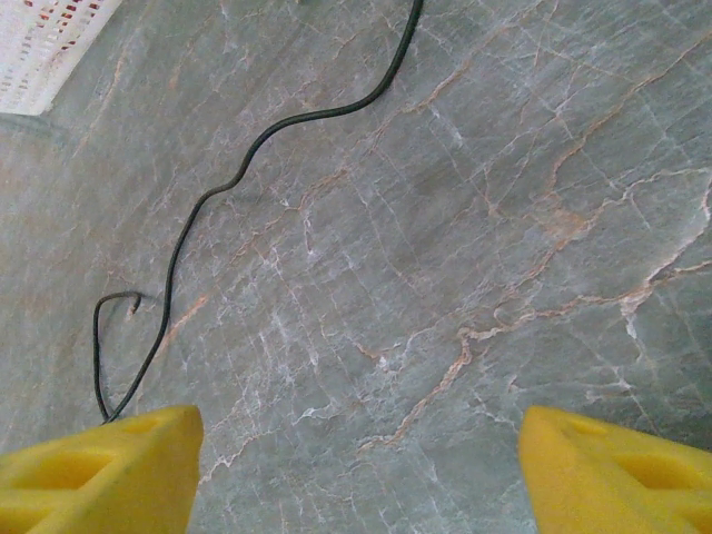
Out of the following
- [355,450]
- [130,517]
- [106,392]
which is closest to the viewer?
[130,517]

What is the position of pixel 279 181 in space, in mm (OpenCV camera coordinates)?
(-40, -40, 213)

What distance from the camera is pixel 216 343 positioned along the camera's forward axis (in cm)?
22.8

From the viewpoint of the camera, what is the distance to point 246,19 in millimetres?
254

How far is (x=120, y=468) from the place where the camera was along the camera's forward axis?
0.214 ft

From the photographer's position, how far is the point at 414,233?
16.0cm

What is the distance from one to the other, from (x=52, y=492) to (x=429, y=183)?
0.441 feet

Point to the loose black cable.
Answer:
(335, 111)

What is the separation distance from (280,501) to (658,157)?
185 mm

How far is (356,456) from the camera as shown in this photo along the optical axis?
162 mm

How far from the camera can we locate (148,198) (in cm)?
30.2

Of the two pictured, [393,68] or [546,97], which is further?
[393,68]

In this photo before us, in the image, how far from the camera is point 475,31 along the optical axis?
0.509 ft

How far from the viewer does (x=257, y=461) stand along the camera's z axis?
0.20m

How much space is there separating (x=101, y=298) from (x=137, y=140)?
121mm

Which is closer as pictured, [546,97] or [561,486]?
[561,486]

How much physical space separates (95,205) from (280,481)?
29.7cm

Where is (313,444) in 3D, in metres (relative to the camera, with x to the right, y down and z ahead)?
(-0.019, 0.074, 0.176)
